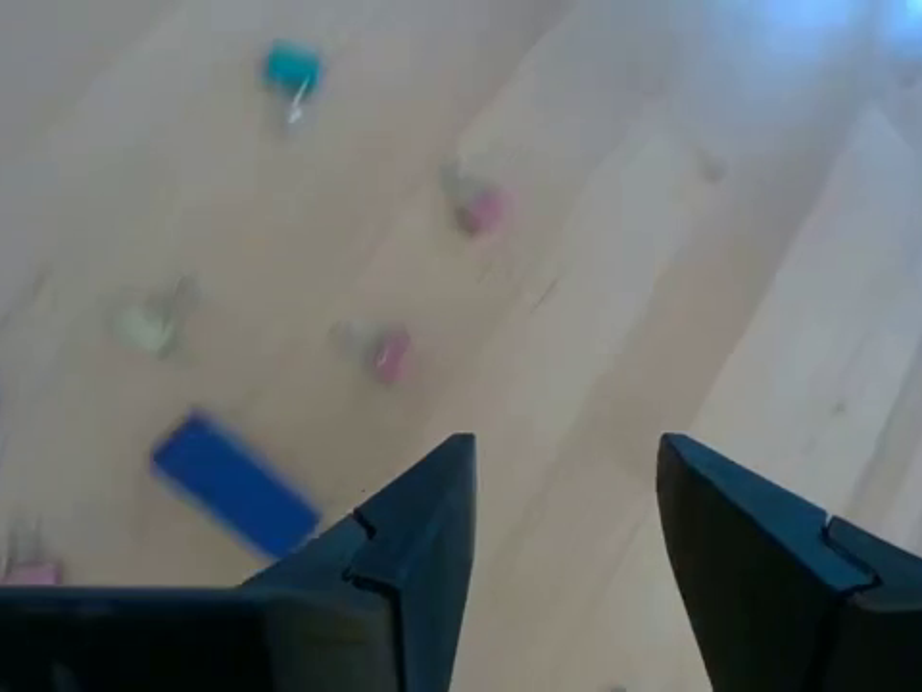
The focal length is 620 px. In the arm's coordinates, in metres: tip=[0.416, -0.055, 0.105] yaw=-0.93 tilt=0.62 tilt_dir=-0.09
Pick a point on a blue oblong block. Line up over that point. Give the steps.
Blue oblong block: pixel (208, 462)
Where the gripper would land: (390, 440)
Error right in the picture ≈ -0.055 m
Error up in the picture ≈ -0.005 m
Picture right, in the arm's axes = (cos(yaw), sin(yaw)) = (cos(-0.93), sin(-0.93)) = (0.598, -0.802)
Picture up, in the arm's axes = (-sin(yaw), cos(yaw)) = (0.802, 0.598)
Move = error right × picture right + error up × picture up = -0.055 × (0.598, -0.802) + (-0.005) × (0.802, 0.598) = (-0.037, 0.041) m
Goal = tip + move = (0.416, -0.055) + (-0.037, 0.041) = (0.379, -0.014) m
Distance to move = √((-0.037)² + 0.041²) = 0.055 m
Already lined up (within 0.02 m)? 0.055 ≥ 0.02, so no
